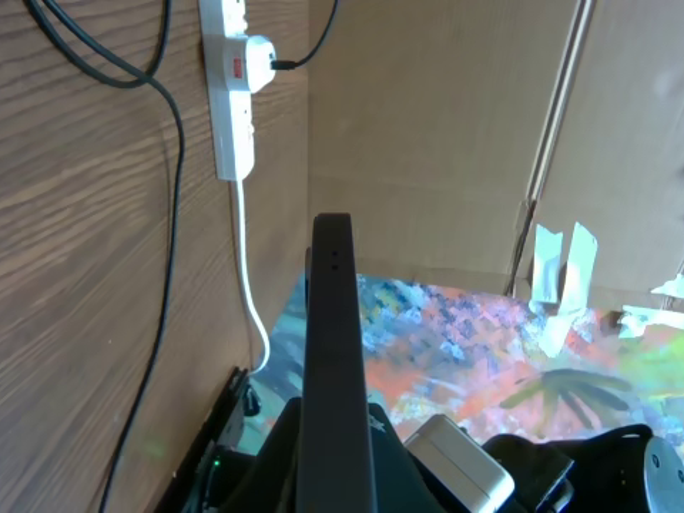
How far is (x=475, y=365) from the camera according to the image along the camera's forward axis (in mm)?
1057

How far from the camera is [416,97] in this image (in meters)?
0.81

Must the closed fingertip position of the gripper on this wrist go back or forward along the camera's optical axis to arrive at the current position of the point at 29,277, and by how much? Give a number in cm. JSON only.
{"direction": "forward", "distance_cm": 18.4}

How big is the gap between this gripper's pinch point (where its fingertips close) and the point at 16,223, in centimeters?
25.8

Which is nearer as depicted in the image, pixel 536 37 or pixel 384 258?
pixel 536 37

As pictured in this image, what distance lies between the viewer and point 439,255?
3.100ft

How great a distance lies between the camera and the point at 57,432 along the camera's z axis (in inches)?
12.56

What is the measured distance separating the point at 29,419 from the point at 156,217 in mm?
184

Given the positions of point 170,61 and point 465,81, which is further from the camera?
point 465,81

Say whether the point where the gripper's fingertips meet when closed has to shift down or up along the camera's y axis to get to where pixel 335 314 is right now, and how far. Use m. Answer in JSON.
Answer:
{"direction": "up", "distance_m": 0.022}

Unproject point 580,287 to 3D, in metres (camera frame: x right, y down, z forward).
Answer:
(0.475, 0.061, 0.917)

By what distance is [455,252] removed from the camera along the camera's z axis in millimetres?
935

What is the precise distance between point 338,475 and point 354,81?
829 millimetres

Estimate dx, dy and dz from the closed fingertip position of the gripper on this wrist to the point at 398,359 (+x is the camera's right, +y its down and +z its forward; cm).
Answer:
(13.3, 20.9, 99.5)

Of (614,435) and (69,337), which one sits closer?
(614,435)

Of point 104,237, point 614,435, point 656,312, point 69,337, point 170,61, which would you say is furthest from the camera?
point 656,312

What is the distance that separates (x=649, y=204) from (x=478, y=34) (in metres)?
0.43

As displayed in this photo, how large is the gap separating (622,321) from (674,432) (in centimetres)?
33.3

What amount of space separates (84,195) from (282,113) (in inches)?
17.60

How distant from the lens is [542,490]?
18.8 centimetres

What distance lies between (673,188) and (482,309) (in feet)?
1.33

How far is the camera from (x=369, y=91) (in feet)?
2.70

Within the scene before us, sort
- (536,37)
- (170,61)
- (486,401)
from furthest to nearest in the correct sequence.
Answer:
(486,401) → (536,37) → (170,61)

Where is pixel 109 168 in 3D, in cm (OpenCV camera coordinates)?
(-17.0, -6.4, 33.8)

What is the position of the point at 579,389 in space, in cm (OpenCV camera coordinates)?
(53.3, 29.9, 103.3)

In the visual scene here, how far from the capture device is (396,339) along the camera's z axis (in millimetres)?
1064

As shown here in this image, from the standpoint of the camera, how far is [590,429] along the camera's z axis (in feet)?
3.54
